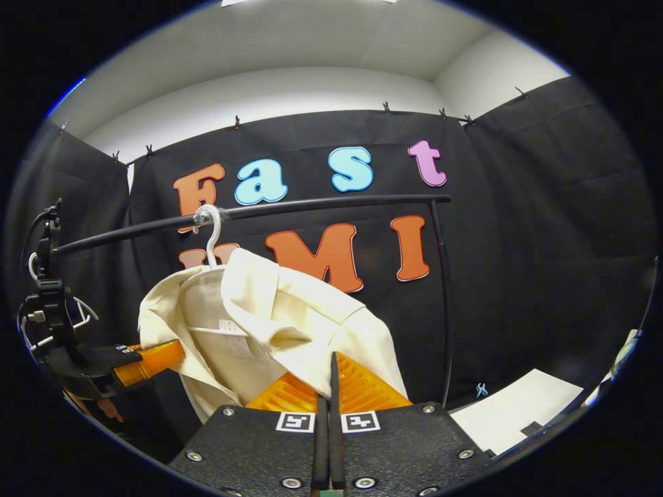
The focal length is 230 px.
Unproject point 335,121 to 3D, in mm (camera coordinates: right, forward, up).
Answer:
(29, 967, 758)

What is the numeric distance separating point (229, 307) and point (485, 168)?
1436 mm

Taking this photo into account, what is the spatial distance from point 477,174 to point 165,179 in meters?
1.72

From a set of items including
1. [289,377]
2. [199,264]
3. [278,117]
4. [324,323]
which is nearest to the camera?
[289,377]

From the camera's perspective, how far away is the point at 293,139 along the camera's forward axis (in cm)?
93.6

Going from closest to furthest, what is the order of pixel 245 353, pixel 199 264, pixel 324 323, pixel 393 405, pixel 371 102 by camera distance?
pixel 393 405, pixel 324 323, pixel 245 353, pixel 199 264, pixel 371 102

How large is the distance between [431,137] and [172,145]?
58.78 inches

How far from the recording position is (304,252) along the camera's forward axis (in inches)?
35.04

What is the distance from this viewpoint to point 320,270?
896 millimetres

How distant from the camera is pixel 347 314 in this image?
7.38 inches

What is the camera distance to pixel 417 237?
0.94 m

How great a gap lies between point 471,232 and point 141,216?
1724mm

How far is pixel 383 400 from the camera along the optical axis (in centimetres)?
7.9

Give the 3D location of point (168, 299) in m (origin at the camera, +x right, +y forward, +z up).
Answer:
(-0.236, 0.244, -0.083)

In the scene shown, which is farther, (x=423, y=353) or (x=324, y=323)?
(x=423, y=353)

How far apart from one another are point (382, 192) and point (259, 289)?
854 mm

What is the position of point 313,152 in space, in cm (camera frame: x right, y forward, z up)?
(-7.9, 92.8, 50.5)

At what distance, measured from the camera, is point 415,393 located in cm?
88.9

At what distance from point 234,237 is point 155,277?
1.692 feet

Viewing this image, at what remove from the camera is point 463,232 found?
0.96m

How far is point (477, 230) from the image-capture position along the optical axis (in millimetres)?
963

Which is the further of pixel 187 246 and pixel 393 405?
pixel 187 246

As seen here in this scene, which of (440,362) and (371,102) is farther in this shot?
(371,102)
